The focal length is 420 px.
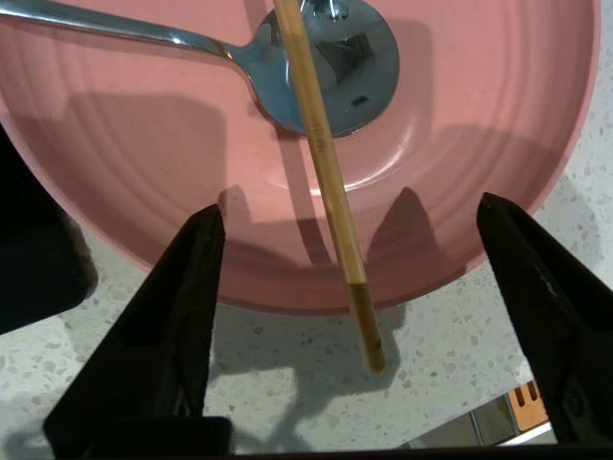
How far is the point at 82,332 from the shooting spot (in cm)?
15.8

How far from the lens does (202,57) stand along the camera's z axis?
0.154 meters

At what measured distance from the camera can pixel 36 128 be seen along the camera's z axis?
0.415ft

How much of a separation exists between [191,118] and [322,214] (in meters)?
0.060

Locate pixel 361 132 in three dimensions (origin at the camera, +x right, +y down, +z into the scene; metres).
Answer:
(0.022, -0.038, 0.163)

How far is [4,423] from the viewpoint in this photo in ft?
0.504

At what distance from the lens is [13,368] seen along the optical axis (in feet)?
0.509

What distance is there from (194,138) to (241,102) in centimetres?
2.2

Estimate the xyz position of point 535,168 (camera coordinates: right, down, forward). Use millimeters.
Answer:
(83, -22, 149)

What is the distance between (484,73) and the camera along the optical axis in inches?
6.48

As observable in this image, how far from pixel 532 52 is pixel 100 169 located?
0.164 metres

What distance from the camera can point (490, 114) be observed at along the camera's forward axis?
6.41 inches

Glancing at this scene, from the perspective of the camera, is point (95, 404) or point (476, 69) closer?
point (95, 404)

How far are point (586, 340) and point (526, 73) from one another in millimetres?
125

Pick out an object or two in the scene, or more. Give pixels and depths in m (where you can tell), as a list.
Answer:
- pink bowl (120, 159): 0.142 m
- chopstick (324, 166)

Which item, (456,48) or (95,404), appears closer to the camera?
(95,404)

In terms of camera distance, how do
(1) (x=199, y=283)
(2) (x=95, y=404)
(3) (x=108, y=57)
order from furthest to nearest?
(3) (x=108, y=57) > (1) (x=199, y=283) > (2) (x=95, y=404)

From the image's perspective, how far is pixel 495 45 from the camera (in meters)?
0.164
